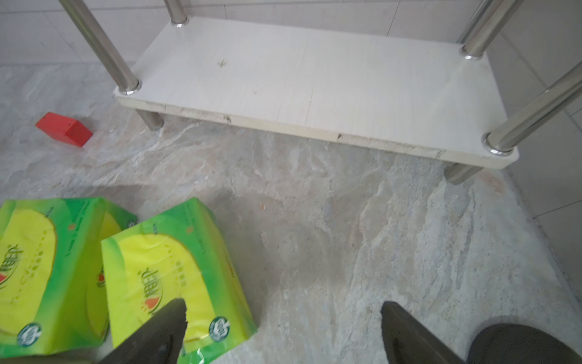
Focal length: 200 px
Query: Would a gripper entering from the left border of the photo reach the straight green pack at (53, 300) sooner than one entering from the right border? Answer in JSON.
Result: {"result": "yes"}
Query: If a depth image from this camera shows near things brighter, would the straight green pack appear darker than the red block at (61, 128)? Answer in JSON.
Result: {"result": "no"}
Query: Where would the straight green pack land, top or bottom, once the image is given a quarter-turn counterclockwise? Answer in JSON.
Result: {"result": "bottom"}
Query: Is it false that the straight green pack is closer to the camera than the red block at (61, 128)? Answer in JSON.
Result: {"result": "no"}
